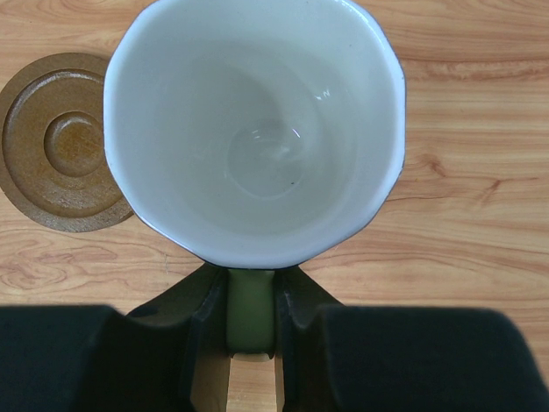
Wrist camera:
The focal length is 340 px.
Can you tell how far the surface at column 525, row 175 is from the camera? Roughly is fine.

210 mm

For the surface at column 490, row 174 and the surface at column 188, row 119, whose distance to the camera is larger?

the surface at column 490, row 174

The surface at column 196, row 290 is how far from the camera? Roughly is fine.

89 mm

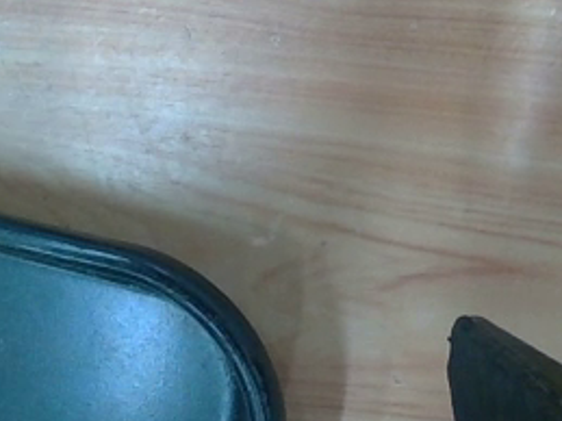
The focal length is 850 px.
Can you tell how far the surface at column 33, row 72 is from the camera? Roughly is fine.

186 mm

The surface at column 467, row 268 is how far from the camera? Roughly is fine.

174 mm

